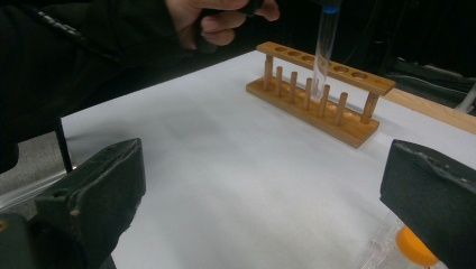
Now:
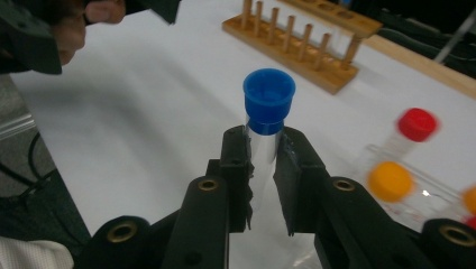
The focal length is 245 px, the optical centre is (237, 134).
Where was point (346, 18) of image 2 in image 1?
[361, 78]
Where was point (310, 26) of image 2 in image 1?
[328, 86]
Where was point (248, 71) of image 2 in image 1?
[272, 128]
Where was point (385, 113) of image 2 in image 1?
hidden
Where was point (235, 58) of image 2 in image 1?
[259, 117]
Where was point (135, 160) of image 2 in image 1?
[168, 217]
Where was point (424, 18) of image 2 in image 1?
[443, 64]
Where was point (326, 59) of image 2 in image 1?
[346, 115]
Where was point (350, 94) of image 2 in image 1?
[374, 147]
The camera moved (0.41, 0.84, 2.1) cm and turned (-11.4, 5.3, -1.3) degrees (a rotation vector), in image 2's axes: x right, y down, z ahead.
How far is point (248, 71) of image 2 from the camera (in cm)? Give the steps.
Match in image 1: (272, 128)
Lens distortion: small
With the camera's turn undone = (272, 128) rotated by (11.4, -5.3, 1.3) degrees = (250, 79)
Shift in y = 79 − 71 = 8 px, too small to triangulate
Depth ≈ 37.7 cm
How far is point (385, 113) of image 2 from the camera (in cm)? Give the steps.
Match in image 1: hidden, so can't triangulate
Depth ≈ 33.6 cm
